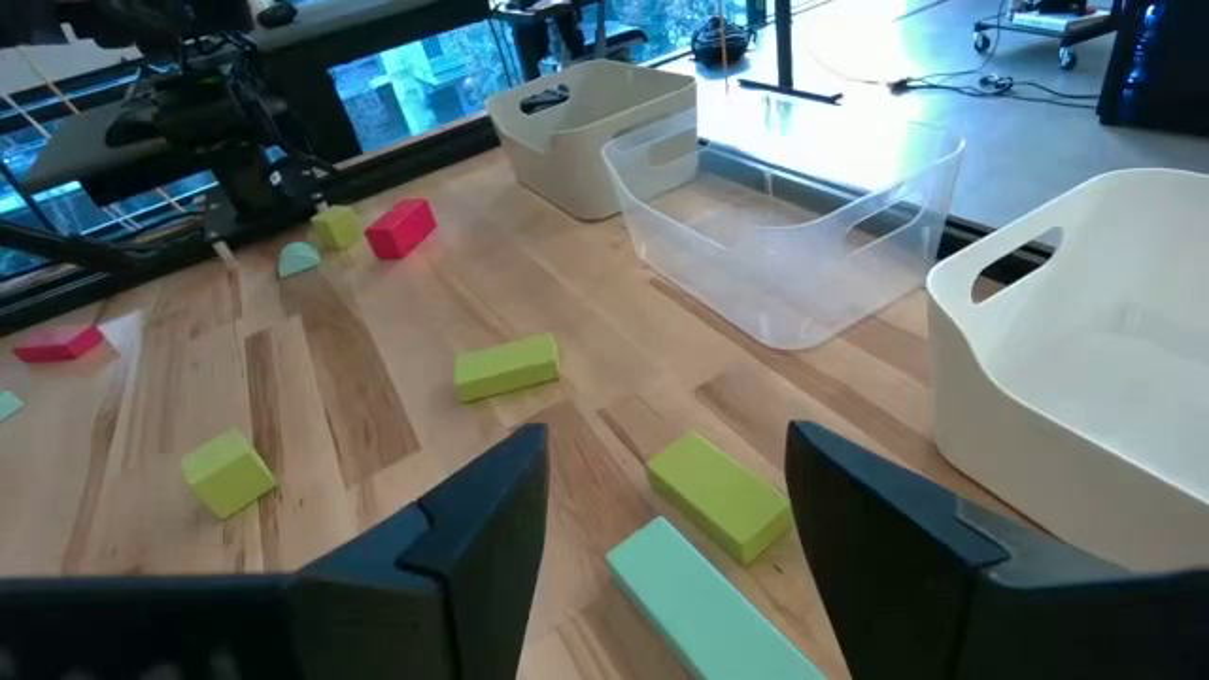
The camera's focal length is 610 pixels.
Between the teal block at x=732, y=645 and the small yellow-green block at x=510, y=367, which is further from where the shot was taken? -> small yellow-green block
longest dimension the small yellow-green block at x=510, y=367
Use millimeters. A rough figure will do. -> 61
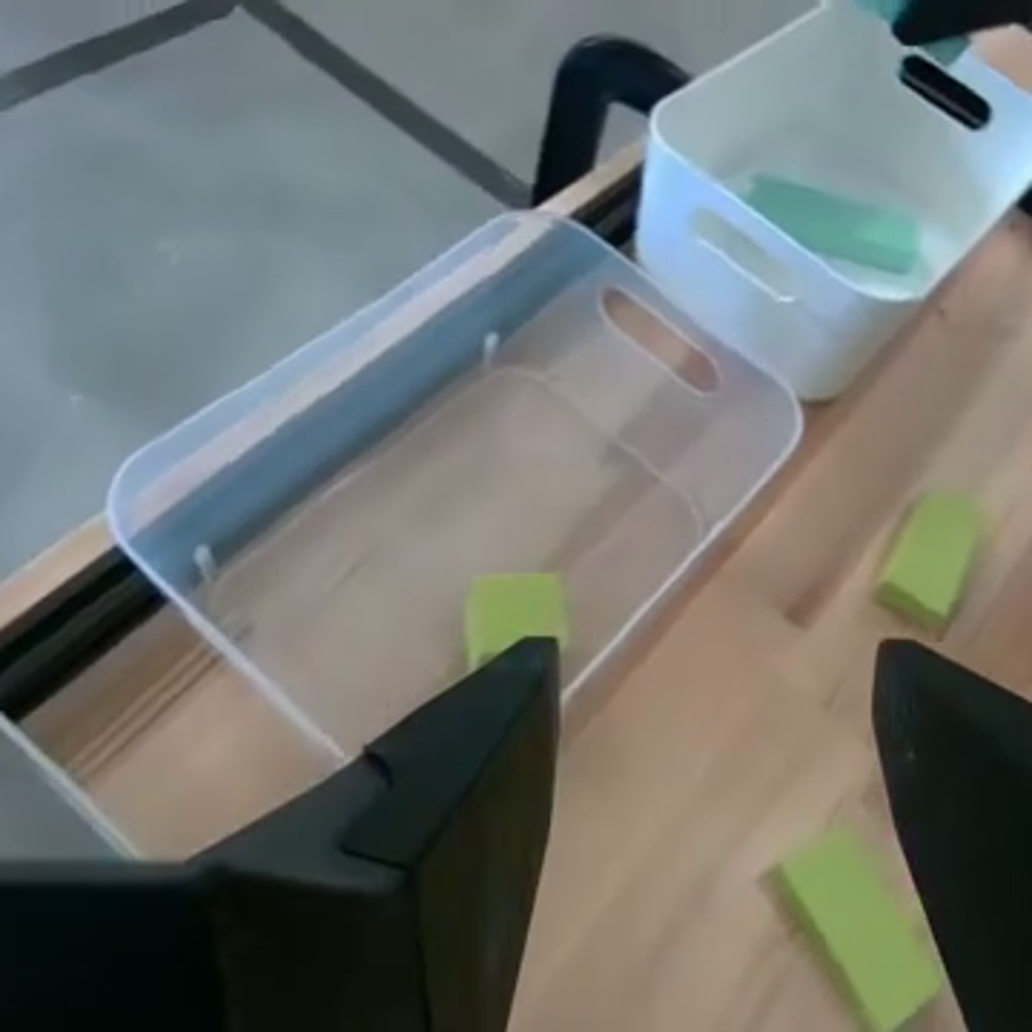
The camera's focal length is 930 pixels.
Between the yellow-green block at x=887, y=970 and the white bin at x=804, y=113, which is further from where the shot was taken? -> white bin
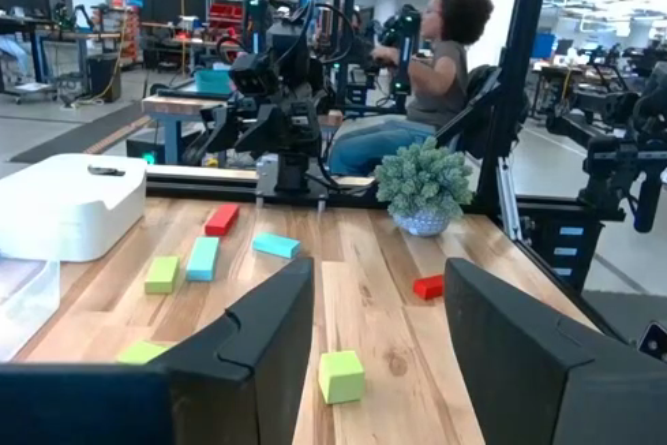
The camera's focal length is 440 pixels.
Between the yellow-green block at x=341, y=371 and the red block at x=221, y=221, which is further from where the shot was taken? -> red block
